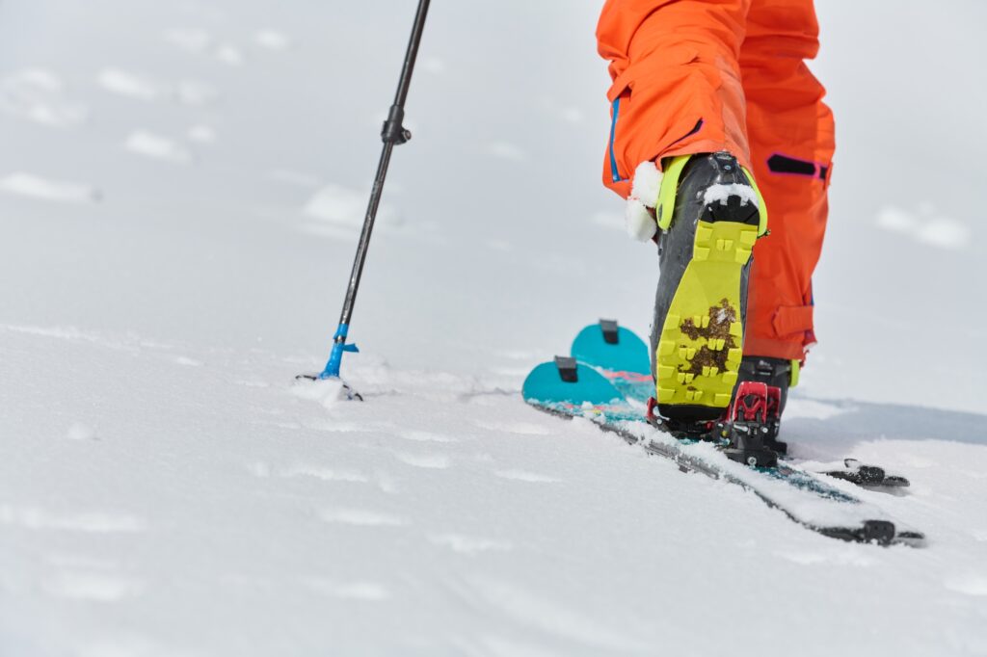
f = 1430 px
Say the depth of the ski near x=703, y=456. Answer in feet. Round it. Write numbers in words. Five feet
Camera-to-yellow boot sole range in feet? Round it. Write numbers in words. Five feet
In this image, is the ski boot near x=703, y=286 over 4 feet away from the camera? Yep
depth of pixel x=715, y=115
Answer in feet. Round it. Write numbers in words. Five feet
